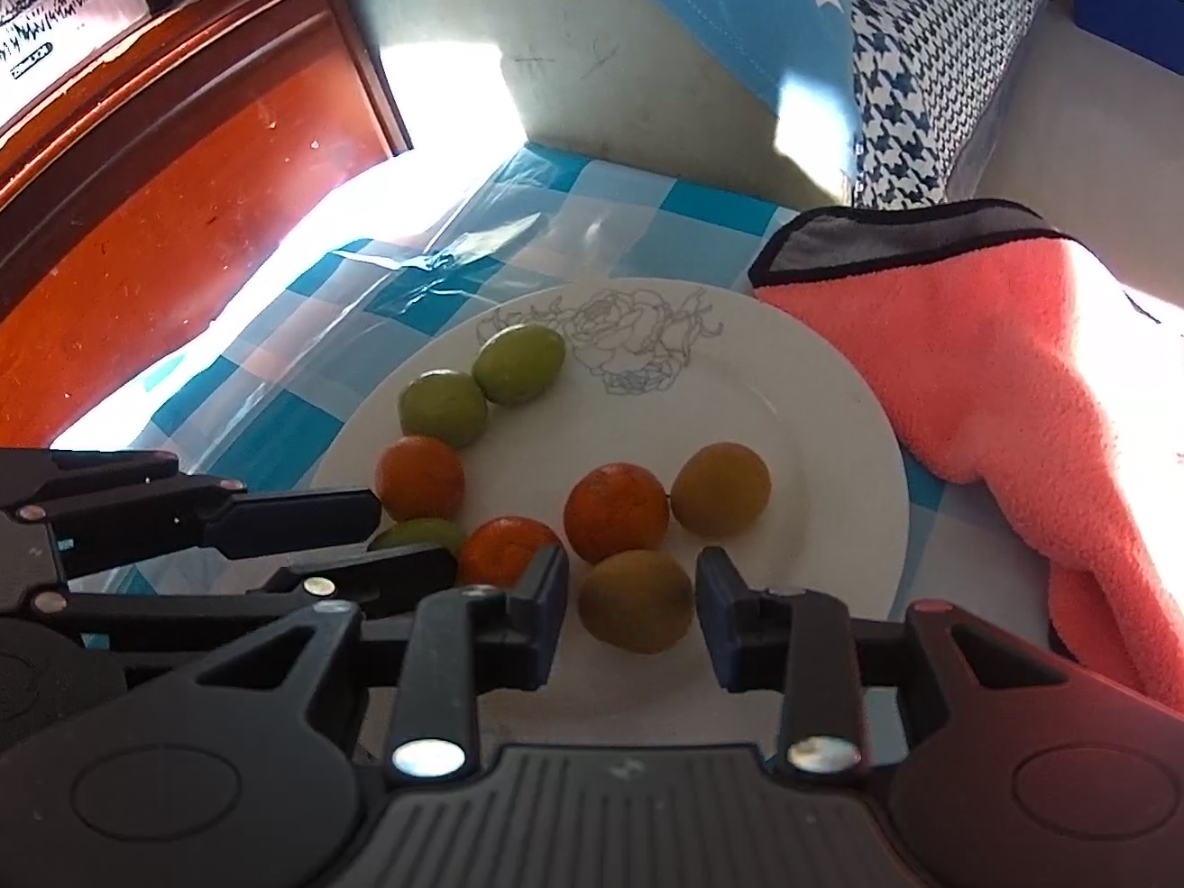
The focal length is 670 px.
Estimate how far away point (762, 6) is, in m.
0.247
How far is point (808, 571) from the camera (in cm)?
18.3
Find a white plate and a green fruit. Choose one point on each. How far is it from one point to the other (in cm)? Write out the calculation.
White plate: pixel (671, 369), depth ≈ 25.2 cm
Green fruit: pixel (521, 361), depth ≈ 24.4 cm
Gap in the image plane ≈ 5.5 cm
Depth gap = 25.2 − 24.4 = 0.8 cm
Distance = √(gap in the image plane² + depth gap²) = √(5.5² + 0.8²) = 5.6 cm
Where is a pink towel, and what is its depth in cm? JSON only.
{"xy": [1012, 364], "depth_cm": 19.9}
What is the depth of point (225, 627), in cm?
11.0
